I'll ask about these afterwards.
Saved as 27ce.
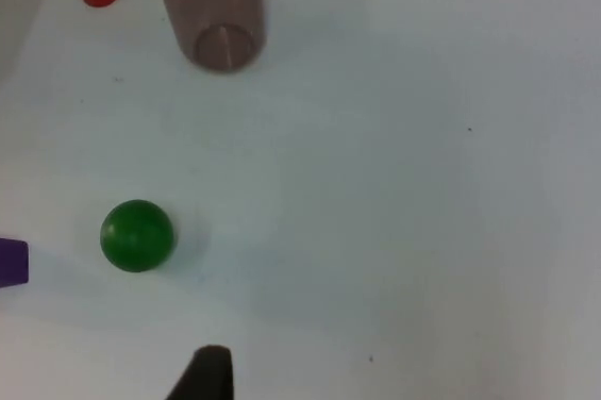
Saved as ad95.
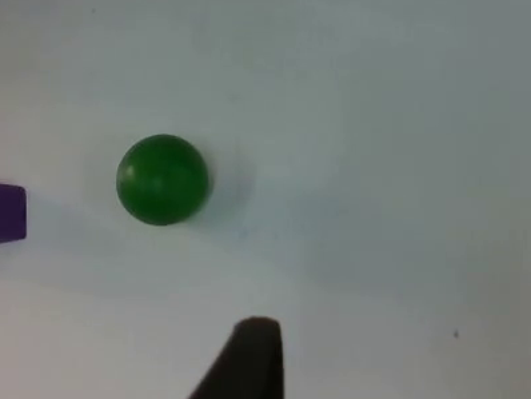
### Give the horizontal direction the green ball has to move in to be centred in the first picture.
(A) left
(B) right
B

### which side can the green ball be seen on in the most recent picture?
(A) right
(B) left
B

